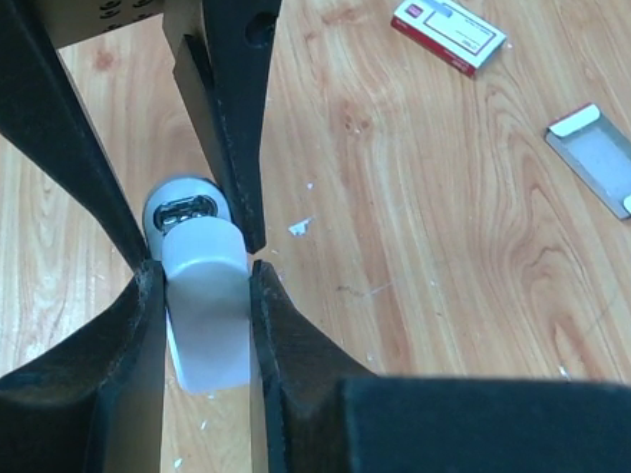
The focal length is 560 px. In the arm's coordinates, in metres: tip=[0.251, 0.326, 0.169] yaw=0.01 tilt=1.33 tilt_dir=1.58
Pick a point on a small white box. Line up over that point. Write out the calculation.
Small white box: pixel (435, 20)
Going straight down, the gripper lands at: (211, 276)
Gap right in the image ≈ 0.147 m
Gap up in the image ≈ 0.233 m
Image right, in the arm's axes = (cos(yaw), sin(yaw)) = (cos(0.01), sin(0.01)) = (1.000, 0.010)
Image up, in the arm's axes = (-sin(yaw), cos(yaw)) = (-0.010, 1.000)
Move = gap right × image right + gap up × image up = 0.147 × (1.000, 0.010) + 0.233 × (-0.010, 1.000) = (0.145, 0.234) m
Goal = tip + move = (0.251, 0.326) + (0.145, 0.234) = (0.396, 0.560) m
Length of the move = √(0.145² + 0.234²) = 0.275 m
Already lined up (within 0.02 m)? 0.275 ≥ 0.02, so no
